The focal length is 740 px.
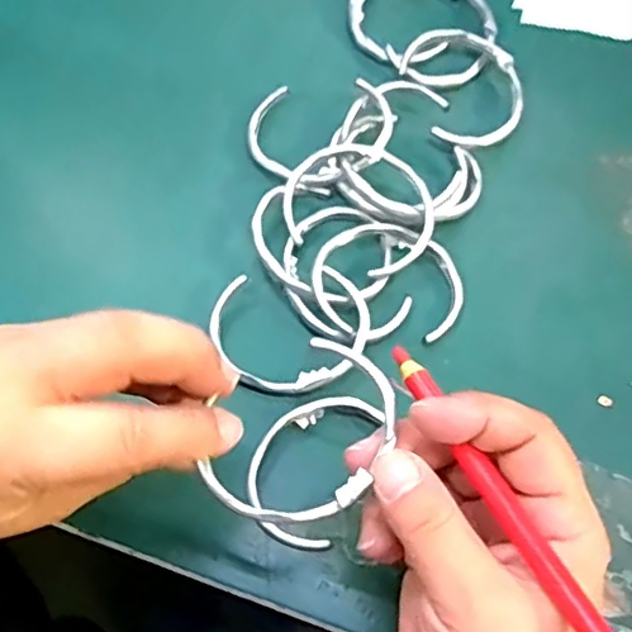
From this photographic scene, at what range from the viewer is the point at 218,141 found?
374 mm

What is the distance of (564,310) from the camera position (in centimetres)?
34.2

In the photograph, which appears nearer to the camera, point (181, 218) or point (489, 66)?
point (181, 218)

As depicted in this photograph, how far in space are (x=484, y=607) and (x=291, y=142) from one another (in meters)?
0.246

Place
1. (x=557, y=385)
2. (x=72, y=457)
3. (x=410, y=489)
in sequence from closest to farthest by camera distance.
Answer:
(x=72, y=457)
(x=410, y=489)
(x=557, y=385)

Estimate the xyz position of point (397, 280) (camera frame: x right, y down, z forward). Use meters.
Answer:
(0.036, -0.015, 0.339)

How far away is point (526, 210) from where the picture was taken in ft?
1.194

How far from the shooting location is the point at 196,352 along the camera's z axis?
0.219 meters

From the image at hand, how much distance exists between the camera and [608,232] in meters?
0.360

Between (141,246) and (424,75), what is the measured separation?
0.166 m

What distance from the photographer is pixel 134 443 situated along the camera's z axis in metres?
0.204

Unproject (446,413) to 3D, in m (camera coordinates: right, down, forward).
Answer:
(0.041, 0.032, 0.235)

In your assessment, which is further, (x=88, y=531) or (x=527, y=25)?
(x=527, y=25)

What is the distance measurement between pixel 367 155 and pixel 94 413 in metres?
0.195

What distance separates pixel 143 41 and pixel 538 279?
238 millimetres

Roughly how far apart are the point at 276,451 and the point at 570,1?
289 millimetres

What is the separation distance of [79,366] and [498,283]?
8.28 inches

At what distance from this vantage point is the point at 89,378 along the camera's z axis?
20.2 centimetres

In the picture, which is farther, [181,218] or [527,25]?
[527,25]

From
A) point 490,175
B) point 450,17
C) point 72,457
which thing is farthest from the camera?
point 450,17

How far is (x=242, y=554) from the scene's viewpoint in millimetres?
286

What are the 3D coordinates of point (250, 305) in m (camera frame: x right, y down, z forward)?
(-0.030, -0.004, 0.333)

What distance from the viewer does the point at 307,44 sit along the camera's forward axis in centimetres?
40.2
